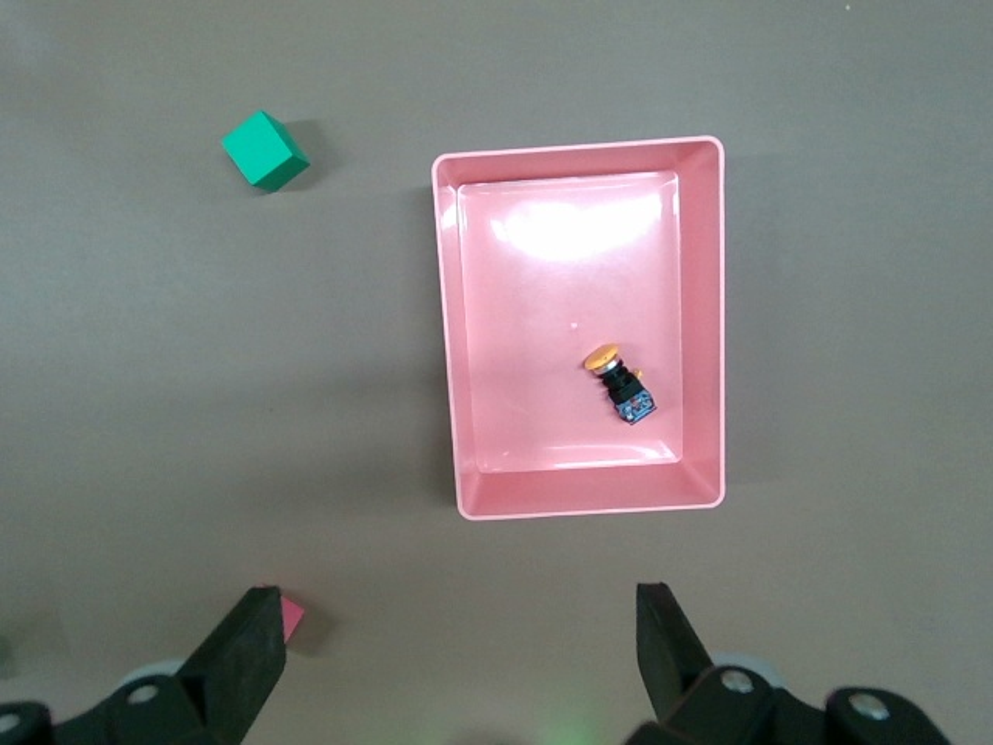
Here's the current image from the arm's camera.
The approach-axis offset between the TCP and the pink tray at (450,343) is 0.366 m.
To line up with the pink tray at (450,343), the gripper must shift left.
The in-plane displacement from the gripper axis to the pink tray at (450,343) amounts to 0.029 m to the left and 0.045 m up.
